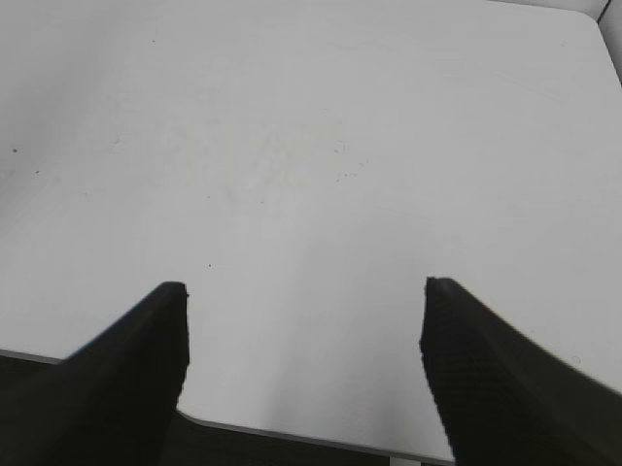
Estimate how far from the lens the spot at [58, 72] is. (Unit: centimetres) approx. 52.4 centimetres
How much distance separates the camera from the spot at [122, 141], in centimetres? approx. 46.7 centimetres
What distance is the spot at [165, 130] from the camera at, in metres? approx. 0.479 metres
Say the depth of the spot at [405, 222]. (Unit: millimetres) approx. 425 millimetres
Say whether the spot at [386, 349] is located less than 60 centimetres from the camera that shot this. yes
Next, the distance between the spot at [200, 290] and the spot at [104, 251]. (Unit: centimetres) approx. 8.9 centimetres
